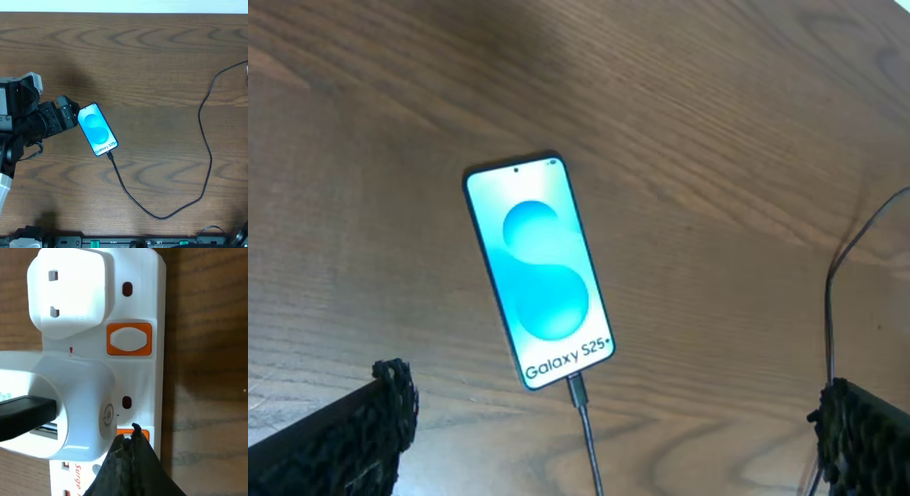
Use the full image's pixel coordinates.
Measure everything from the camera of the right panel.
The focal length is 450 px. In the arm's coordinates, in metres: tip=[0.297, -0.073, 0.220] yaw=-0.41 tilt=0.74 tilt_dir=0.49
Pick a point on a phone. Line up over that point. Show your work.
Phone: pixel (541, 271)
Spot straight below the gripper: (444, 328)
Error right in the picture ~ 0.061 m
Error up in the picture ~ 0.040 m
Picture right, in the arm's axes = (cos(yaw), sin(yaw)) = (cos(-0.41), sin(-0.41)) = (0.917, -0.399)
Picture up, in the arm's axes = (-sin(yaw), cos(yaw)) = (0.399, 0.917)
Move = error right * picture right + error up * picture up = 0.061 * (0.917, -0.399) + 0.040 * (0.399, 0.917) = (0.072, 0.012) m
Goal = tip + move = (0.297, -0.073) + (0.072, 0.012) = (0.369, -0.061) m
Distance to move = sqrt(0.072**2 + 0.012**2) = 0.073 m
Already lined up (within 0.02 m)? 0.073 >= 0.02, so no
